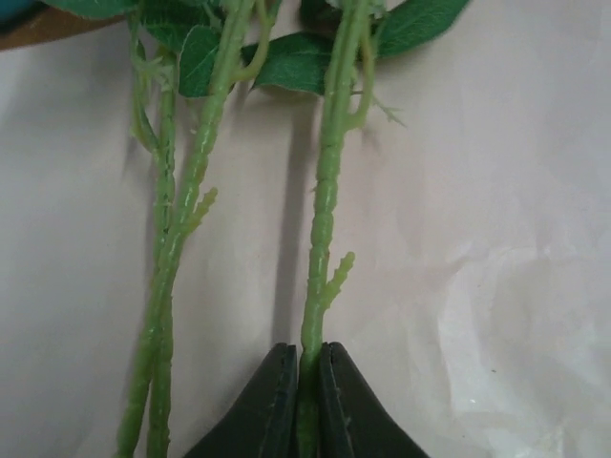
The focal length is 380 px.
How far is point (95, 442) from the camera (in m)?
0.097
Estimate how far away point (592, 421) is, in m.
0.085
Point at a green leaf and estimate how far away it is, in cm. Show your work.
Pixel: (200, 48)
Edge pixels: (189, 96), (205, 26)
Size in the image = sqrt((205 - 189)^2 + (96 - 26)^2) = 72 px
True size ≈ 2.0 cm
Distance from the camera = focal length * true size / size in the image = 380 * 2.0 / 72 = 10.6 cm
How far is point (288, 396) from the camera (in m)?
0.070
